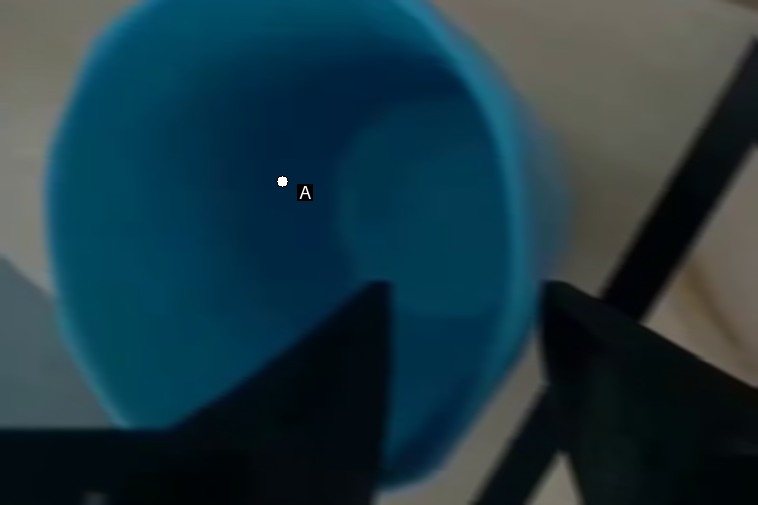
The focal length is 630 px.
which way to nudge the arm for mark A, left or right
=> left
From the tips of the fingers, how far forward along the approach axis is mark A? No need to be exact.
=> 6 centimetres
